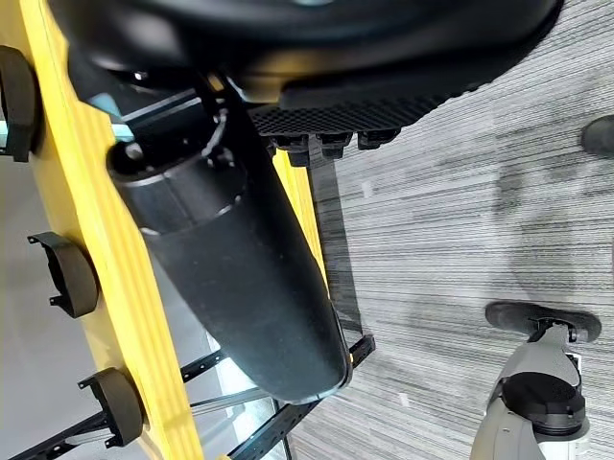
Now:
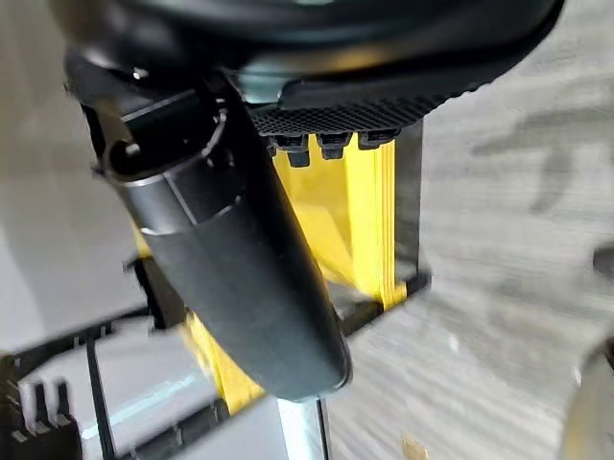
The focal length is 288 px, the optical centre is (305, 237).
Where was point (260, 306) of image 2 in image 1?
on the gripper
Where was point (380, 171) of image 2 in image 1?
hidden
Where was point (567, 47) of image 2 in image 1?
[429, 164]
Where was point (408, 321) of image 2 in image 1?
[364, 385]
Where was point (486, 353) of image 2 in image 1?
[432, 406]
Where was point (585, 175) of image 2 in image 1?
[463, 253]
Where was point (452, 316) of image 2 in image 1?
[398, 376]
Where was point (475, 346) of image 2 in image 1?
[421, 401]
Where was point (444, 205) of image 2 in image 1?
[372, 279]
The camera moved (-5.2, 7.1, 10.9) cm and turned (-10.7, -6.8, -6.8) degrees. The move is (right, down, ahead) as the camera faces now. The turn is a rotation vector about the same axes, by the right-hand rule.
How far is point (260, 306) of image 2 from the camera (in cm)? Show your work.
Match in image 1: it moves with the camera, so can't triangulate
Estimated depth ≈ 7.5 cm
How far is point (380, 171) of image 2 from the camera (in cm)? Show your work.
Match in image 1: hidden, so can't triangulate
Estimated depth ≈ 59.3 cm
